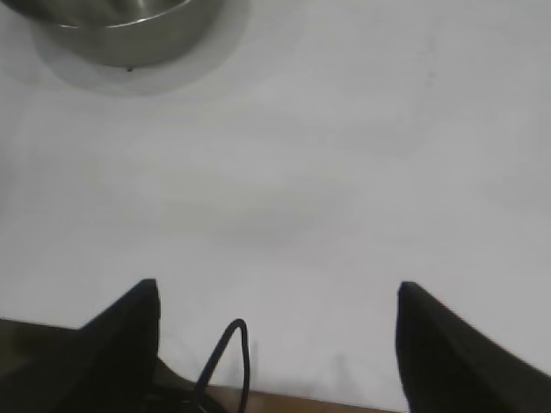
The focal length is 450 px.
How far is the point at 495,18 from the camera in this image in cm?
43.7

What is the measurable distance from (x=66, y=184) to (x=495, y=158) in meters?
0.35

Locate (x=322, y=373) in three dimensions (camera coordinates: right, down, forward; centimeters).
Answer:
(3.1, 11.3, 30.8)

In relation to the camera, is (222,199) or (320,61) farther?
(320,61)

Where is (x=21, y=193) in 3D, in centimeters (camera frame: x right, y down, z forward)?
(-20.5, -1.0, 37.0)

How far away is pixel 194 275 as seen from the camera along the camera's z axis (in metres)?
0.34

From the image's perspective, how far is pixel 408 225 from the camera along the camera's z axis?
13.80 inches

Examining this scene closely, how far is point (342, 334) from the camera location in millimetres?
318

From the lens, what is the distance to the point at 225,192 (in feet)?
1.20

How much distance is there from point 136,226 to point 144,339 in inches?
10.16

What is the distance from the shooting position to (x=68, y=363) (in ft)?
0.27

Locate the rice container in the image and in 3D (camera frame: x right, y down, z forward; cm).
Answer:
(120, 29), at (-11.7, -13.5, 34.4)

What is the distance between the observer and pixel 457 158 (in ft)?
1.23

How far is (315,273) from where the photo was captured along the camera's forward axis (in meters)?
0.34

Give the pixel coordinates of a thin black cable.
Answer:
[213,359]

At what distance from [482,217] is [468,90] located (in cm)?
12.4

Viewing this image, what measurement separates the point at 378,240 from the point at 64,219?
24.6cm

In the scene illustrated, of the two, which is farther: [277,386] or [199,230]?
[199,230]

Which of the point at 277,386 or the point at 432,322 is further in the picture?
the point at 277,386
